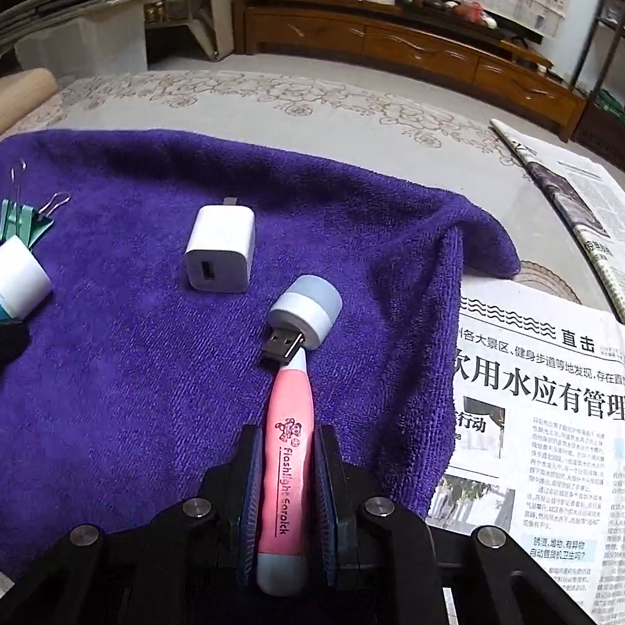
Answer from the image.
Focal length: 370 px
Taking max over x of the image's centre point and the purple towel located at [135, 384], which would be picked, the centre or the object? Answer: the centre
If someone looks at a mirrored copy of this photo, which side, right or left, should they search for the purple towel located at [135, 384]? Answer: right
